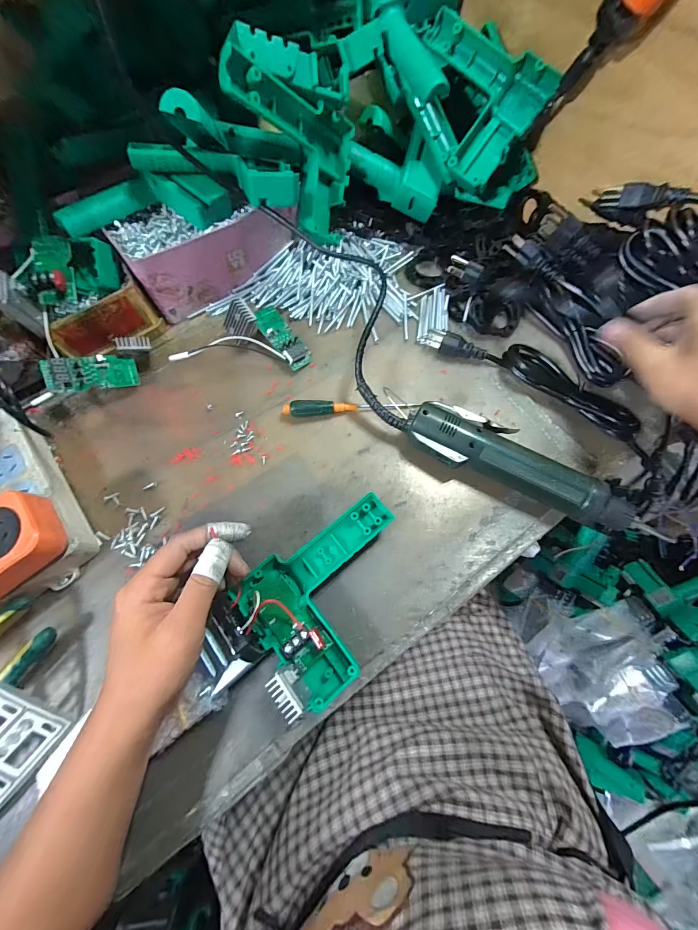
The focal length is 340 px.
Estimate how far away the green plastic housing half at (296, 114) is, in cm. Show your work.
Edge pixels: (235, 21), (340, 205)
Real span ≈ 21.1 cm
Span in the image = sqrt((340 - 235)^2 + (205 - 21)^2) = 212 px
Depth = focal length * real span / span in the image = 340 * 21.1 / 212 = 33.8 cm
